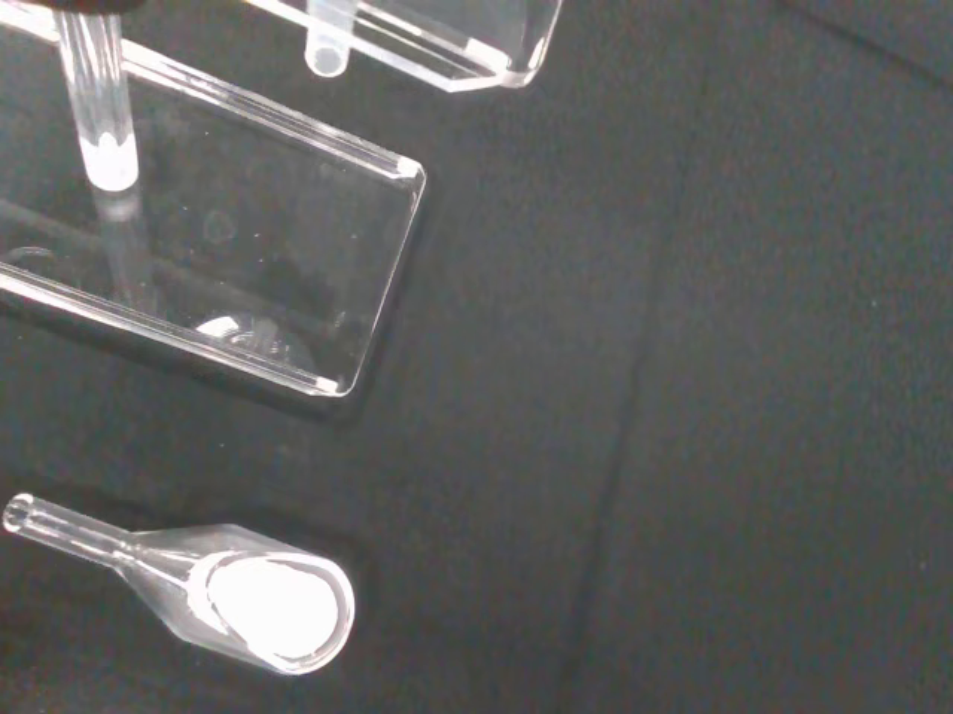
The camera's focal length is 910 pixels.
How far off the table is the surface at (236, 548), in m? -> 0.021 m
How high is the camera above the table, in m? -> 0.307 m
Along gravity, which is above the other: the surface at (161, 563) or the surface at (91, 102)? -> the surface at (91, 102)
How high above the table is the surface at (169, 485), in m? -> 0.000 m
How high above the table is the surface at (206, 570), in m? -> 0.021 m
